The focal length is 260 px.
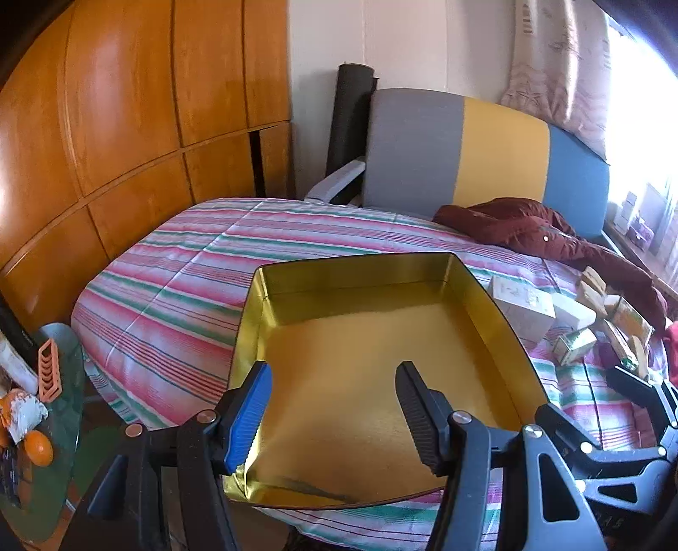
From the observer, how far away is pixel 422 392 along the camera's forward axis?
0.09 m

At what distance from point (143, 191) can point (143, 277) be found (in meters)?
0.39

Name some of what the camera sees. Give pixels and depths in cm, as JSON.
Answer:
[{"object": "gold tin tray", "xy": [484, 299], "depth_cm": 27.3}]

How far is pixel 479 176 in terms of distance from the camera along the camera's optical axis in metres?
0.81

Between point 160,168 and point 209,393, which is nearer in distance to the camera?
point 209,393

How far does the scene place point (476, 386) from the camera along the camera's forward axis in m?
0.24

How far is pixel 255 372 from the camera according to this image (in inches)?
4.16

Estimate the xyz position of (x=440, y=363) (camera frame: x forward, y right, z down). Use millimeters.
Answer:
(268, 120, 75)

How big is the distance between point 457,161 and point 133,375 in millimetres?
1112

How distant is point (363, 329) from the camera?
30.9 centimetres

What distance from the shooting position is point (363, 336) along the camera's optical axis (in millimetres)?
301

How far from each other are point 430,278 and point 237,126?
0.99 m

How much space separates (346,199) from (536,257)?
86.2cm

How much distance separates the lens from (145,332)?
301 mm

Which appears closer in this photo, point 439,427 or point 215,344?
point 439,427

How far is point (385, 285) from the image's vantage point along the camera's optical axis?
14.43 inches

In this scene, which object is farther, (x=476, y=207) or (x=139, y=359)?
(x=476, y=207)

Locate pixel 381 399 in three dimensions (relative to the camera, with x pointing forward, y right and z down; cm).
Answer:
(24.0, 4.7, 10.2)
